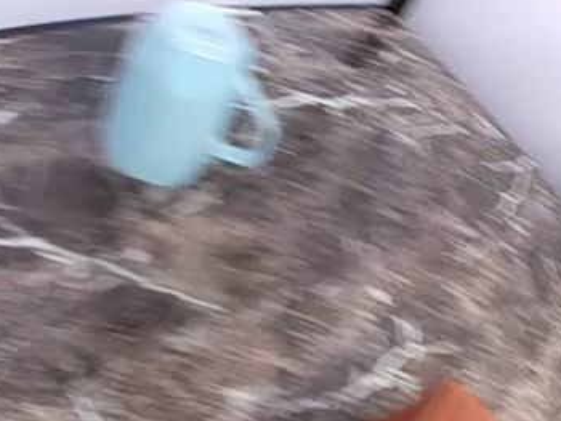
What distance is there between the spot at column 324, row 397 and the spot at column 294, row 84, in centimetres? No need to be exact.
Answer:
Around 31 centimetres
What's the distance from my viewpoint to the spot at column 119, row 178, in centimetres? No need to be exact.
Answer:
Around 36 centimetres
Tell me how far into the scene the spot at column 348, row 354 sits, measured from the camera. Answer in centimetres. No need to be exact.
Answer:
Around 36 centimetres
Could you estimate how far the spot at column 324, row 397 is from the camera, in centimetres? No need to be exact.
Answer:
Around 33 centimetres
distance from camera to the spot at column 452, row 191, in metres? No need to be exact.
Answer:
Around 0.54 metres
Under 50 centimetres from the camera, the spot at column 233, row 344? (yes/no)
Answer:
Yes
